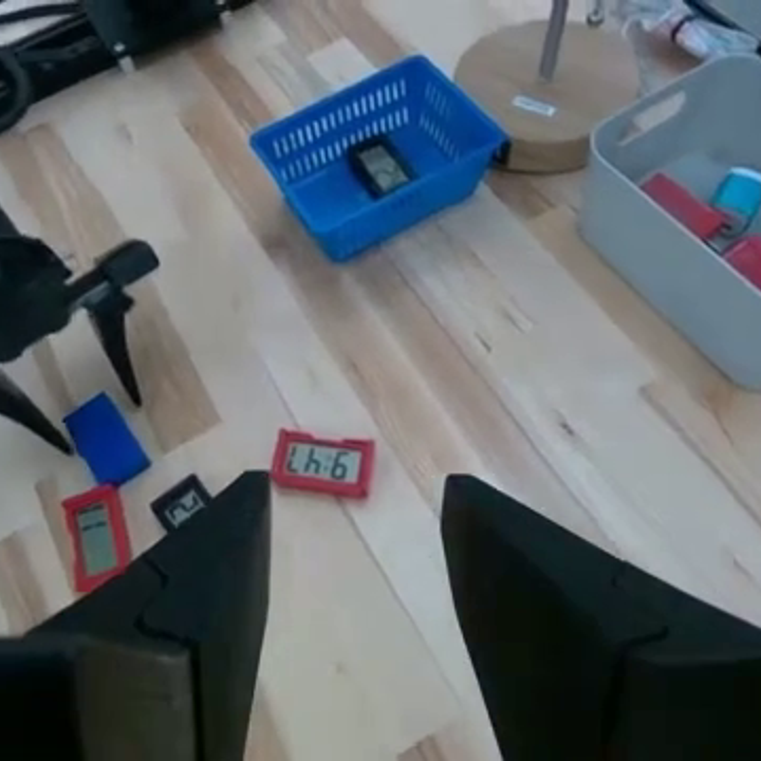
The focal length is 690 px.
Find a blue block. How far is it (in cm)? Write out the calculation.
Pixel: (98, 430)
Edge pixels: (83, 456), (128, 428)
Apparent span = √((128 - 83)² + (456 - 428)²) = 53 px
Real span ≈ 3.5 cm
Distance = focal length × real span / apparent span = 690 × 3.5 / 53 = 45.6 cm
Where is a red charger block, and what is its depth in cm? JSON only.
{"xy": [751, 256], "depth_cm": 42.8}
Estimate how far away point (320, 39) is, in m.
0.642
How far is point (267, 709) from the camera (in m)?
0.381
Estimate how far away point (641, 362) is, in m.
0.444
